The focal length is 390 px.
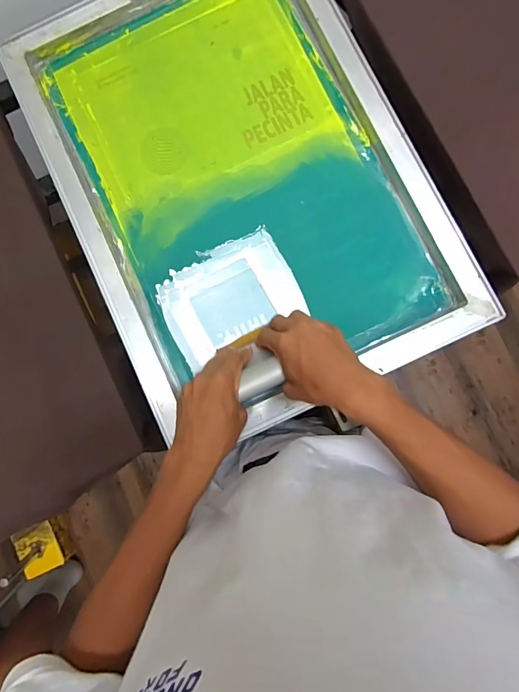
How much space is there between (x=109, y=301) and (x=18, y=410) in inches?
8.39

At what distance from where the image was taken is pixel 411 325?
55.1 cm

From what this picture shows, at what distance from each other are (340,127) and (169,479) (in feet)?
1.687

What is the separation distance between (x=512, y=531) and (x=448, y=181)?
45.5 centimetres

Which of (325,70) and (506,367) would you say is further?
(506,367)

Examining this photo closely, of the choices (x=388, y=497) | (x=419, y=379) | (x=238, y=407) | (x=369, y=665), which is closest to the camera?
(x=369, y=665)

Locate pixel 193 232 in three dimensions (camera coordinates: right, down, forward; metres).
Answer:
(-0.096, -0.165, 0.546)

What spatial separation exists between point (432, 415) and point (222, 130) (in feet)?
3.908

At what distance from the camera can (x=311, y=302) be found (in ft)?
1.850

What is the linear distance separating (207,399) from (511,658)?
0.916 feet

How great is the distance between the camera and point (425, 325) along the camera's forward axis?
1.772 ft

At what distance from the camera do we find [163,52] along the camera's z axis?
545 millimetres

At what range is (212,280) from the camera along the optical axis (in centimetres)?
54.9

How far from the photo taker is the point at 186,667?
0.226 meters

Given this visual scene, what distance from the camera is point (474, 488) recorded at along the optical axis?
35.8 cm

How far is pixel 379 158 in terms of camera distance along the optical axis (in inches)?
21.36

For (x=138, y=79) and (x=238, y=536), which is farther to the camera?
(x=138, y=79)

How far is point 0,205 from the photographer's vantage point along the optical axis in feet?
1.864

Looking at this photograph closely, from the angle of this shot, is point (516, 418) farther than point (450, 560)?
Yes

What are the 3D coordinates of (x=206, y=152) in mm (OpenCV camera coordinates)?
(-78, -282, 544)

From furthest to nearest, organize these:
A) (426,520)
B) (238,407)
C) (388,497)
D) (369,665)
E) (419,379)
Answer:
(419,379), (238,407), (388,497), (426,520), (369,665)

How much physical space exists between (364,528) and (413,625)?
81mm

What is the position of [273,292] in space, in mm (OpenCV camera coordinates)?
(18, -77, 545)
